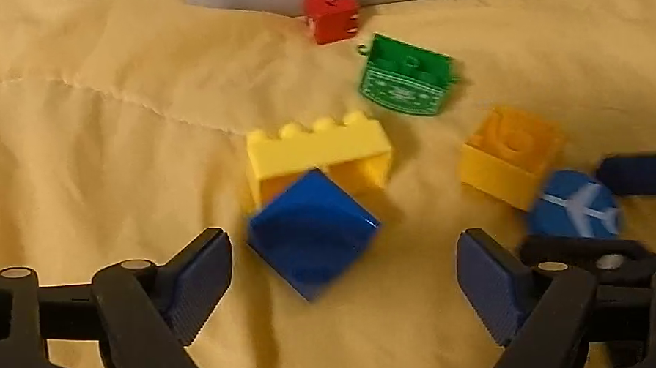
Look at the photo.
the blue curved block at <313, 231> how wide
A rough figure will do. Around 0.03 m, I'd say.
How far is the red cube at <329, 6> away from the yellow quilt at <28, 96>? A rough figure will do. Roughly 0.14 m in a straight line.
